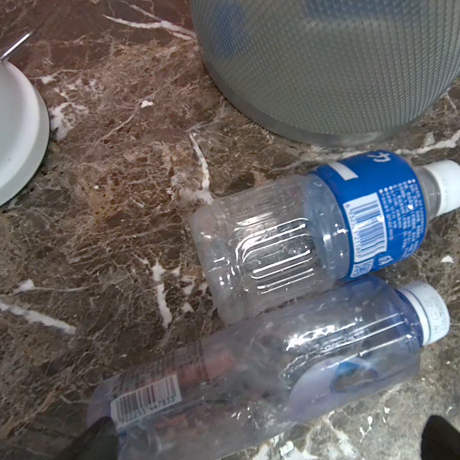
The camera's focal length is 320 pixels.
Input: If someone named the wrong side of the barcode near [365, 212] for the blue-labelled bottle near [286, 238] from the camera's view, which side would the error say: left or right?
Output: Right
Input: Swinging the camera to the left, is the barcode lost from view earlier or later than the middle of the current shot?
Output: Earlier
